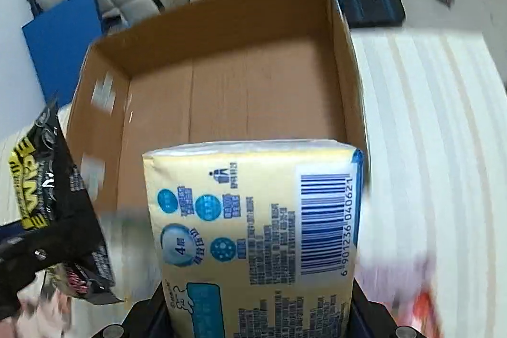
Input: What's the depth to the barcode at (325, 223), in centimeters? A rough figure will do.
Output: 8cm
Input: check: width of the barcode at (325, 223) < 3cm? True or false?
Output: true
